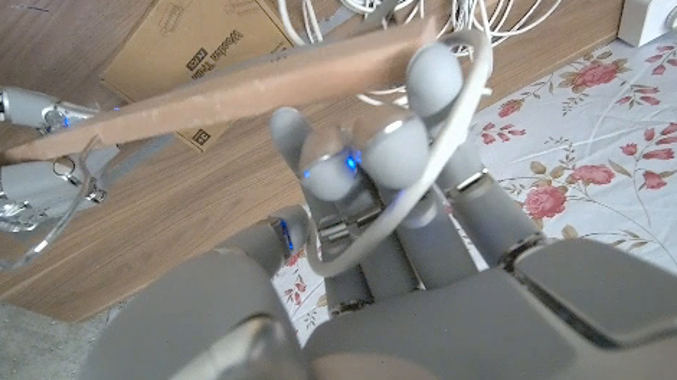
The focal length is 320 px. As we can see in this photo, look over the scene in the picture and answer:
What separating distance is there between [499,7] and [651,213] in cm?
31.7

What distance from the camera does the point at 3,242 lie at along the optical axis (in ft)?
1.94

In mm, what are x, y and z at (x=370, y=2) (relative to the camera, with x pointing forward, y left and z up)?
(444, -43, 230)

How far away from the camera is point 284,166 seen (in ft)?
1.99

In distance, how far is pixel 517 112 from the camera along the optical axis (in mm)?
561

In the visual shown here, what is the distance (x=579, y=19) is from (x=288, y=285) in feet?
2.08

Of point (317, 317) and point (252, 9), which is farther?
point (317, 317)

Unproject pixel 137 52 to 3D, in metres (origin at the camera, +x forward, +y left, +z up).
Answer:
(0.375, 0.232, 0.144)

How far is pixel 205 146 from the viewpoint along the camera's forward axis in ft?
1.55

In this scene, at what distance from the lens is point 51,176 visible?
0.22m

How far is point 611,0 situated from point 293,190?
1.957 ft

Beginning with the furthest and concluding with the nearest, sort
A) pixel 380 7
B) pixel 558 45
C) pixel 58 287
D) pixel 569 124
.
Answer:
pixel 58 287
pixel 558 45
pixel 569 124
pixel 380 7

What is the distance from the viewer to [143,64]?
1.261 ft

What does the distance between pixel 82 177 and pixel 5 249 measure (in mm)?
601

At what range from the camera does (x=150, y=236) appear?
656 mm

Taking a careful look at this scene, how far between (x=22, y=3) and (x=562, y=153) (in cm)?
71.7

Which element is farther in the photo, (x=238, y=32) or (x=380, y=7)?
(x=380, y=7)

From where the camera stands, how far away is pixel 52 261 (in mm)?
649

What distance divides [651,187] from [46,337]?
1174 mm

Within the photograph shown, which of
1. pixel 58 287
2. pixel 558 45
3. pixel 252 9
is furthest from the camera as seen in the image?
pixel 58 287

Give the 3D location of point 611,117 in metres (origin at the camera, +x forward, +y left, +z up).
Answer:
(0.474, -0.393, 0.095)

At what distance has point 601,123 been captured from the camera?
0.48m

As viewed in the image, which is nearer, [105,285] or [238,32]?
[238,32]
